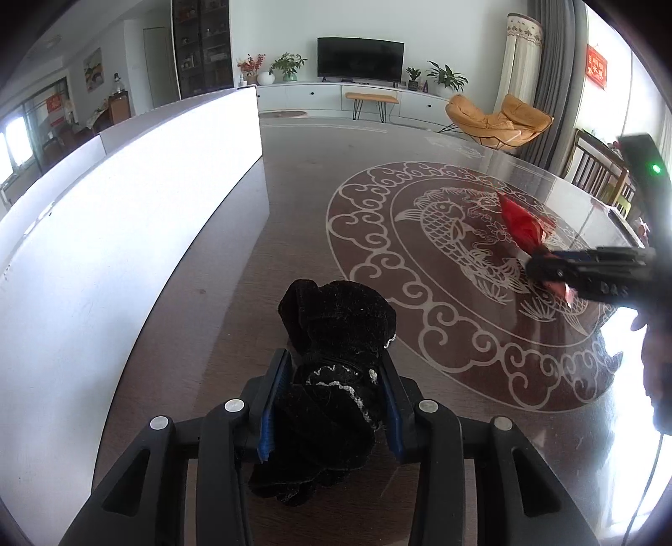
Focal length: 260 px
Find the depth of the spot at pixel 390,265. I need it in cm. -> around 17.8 cm
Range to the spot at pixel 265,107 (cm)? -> around 233.5 cm
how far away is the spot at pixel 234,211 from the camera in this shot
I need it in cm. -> around 22.2 cm
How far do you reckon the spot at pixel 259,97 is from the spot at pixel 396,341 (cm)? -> around 317.2 cm
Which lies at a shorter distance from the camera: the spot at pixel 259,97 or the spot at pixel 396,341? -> the spot at pixel 396,341
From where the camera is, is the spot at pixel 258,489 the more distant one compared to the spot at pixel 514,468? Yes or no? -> yes
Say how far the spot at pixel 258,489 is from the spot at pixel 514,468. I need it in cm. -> around 9.1 cm
